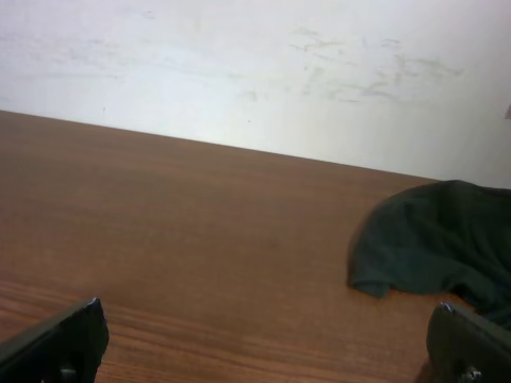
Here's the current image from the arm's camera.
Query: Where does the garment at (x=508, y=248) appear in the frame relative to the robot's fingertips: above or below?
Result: Above.
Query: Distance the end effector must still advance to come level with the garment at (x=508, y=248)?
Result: 28.0 centimetres.
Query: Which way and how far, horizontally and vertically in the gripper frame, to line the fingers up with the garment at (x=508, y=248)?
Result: Right by 29.1 centimetres, then down by 16.6 centimetres.
